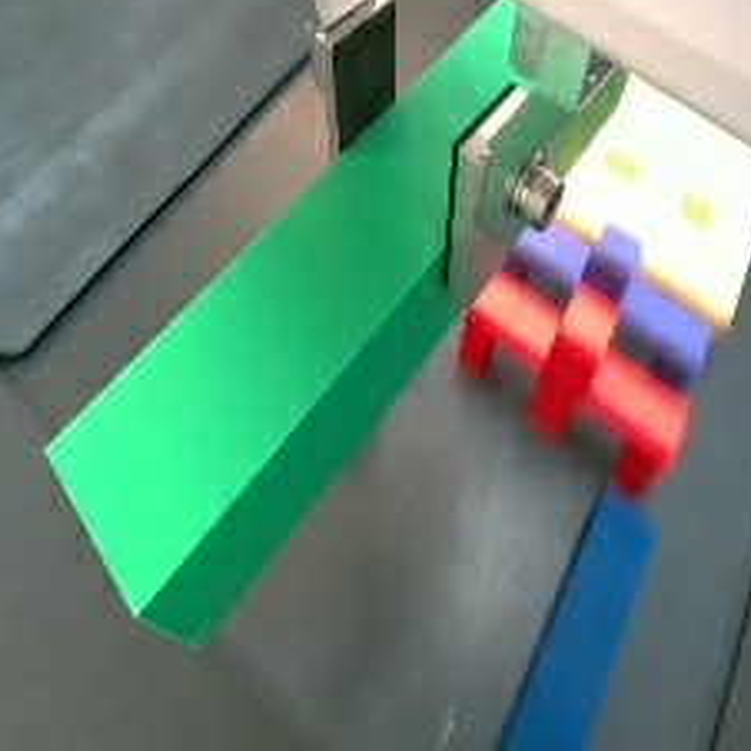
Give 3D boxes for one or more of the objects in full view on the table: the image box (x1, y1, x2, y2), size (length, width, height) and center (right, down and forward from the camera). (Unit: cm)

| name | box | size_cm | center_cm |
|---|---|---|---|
| red plastic block | [525, 282, 618, 439] | [3.8, 3.1, 9.9] | [13.9, -1.1, 37.4] |

